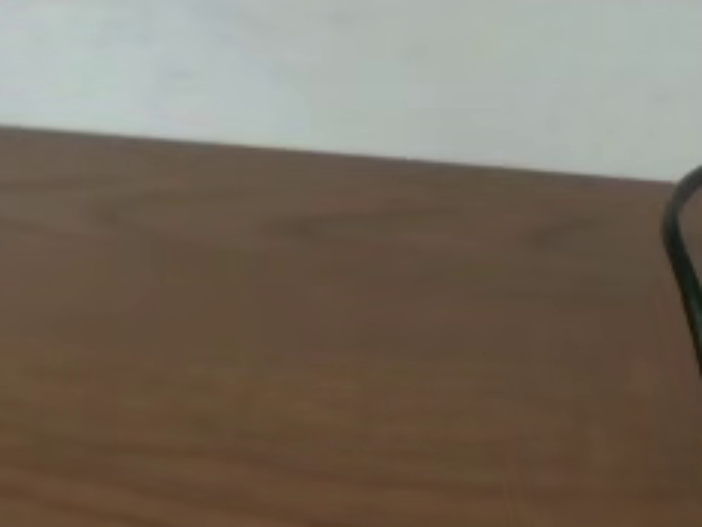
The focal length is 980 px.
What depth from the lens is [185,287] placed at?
0.488 meters

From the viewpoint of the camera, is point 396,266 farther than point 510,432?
Yes

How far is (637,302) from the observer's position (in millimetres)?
465

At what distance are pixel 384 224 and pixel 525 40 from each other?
0.146m

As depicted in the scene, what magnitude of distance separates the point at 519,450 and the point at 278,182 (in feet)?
0.907

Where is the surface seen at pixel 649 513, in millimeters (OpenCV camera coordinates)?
(107, 90, 337)

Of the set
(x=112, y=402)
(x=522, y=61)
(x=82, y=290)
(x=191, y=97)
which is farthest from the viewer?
(x=191, y=97)

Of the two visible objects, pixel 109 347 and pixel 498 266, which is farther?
pixel 498 266

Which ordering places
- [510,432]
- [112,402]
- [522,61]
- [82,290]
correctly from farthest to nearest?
[522,61]
[82,290]
[112,402]
[510,432]

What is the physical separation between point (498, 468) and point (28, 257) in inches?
10.76

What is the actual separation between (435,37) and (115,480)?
1.116 feet

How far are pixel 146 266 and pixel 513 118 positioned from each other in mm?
244

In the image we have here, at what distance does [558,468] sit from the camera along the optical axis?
0.361 m

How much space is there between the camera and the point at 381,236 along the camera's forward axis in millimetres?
532

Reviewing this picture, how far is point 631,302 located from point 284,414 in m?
0.182

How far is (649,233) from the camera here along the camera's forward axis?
1.745 feet

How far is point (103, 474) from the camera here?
0.368 m

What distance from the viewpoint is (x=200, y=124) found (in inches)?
25.27

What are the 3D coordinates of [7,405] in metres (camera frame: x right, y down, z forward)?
(-0.133, 0.057, 0.408)

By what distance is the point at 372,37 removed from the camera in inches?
23.54

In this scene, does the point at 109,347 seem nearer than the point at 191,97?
Yes

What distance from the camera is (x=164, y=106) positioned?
0.640m

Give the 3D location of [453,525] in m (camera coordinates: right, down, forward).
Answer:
(0.037, 0.092, 0.338)
